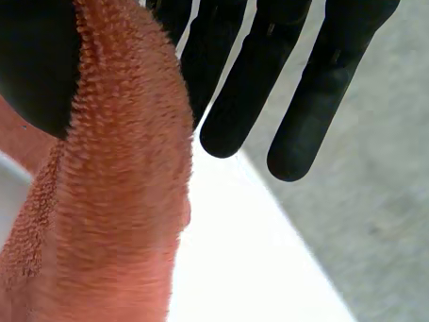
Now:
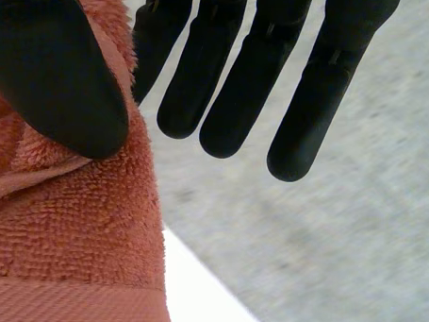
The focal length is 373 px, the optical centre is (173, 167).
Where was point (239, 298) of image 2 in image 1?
[315, 253]
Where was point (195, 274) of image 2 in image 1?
[276, 218]
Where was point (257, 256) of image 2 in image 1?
[346, 214]
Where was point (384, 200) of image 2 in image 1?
out of view
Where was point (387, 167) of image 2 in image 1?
out of view
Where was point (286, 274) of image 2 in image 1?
[374, 239]
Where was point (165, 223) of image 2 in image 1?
[253, 162]
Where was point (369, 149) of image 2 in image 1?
out of view
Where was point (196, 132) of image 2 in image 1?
hidden
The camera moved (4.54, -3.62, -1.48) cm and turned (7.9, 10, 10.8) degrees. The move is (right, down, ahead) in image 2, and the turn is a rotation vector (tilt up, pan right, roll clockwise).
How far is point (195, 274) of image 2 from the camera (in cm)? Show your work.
Match in image 1: (276, 218)
Lens distortion: small
Corrected for the turn = (276, 218) rotated by (-7.9, -10, -10.8) degrees = (223, 255)
Parallax in x = 223 - 195 = 28 px
Pixels from centre = 223 - 173 = 50 px
Depth = (focal length × move right - pixels from centre × move ahead) / parallax = (373 × 4.54 - 50 × (-1.48)) / 28 = (1693.42 - (-74)) / 28 = 1767.42 / 28 = 63.1 cm
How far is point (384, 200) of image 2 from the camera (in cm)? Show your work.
Match in image 1: out of view, so can't triangulate
Estimated depth ≈ 55.3 cm
